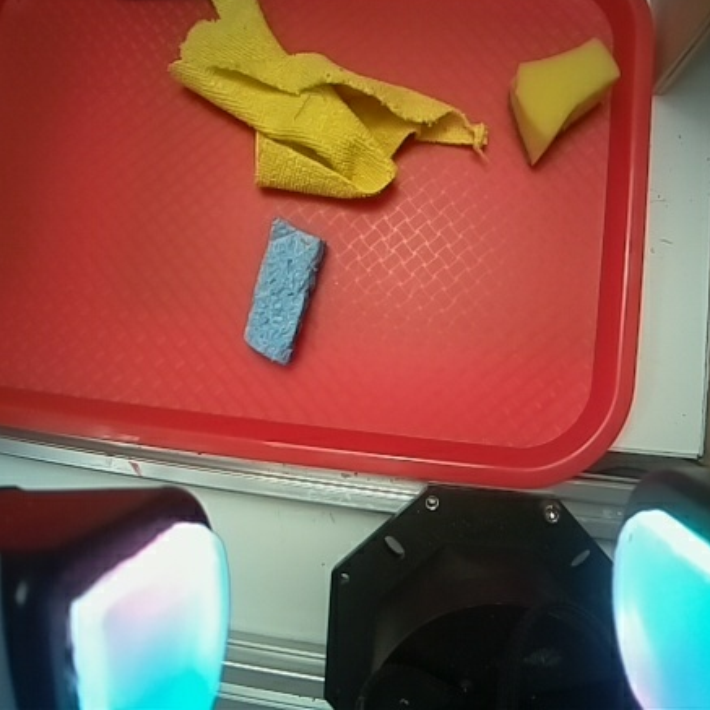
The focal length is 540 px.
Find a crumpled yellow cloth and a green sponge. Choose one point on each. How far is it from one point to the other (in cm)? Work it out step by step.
Crumpled yellow cloth: at (307, 112), depth: about 26.7 cm
Green sponge: at (562, 95), depth: about 26.5 cm
Difference across the image: about 12.9 cm
Depth difference = 26.7 - 26.5 = 0.2 cm
Straight-line distance = sqrt(difference across the image^2 + depth difference^2) = sqrt(12.9^2 + 0.2^2) = 12.9 cm
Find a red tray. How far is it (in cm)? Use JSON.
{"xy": [624, 304], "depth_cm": 27.3}
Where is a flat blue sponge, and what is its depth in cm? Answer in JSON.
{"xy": [285, 291], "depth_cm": 27.3}
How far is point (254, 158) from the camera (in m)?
0.294
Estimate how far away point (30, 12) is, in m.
0.306
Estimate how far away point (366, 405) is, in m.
0.282
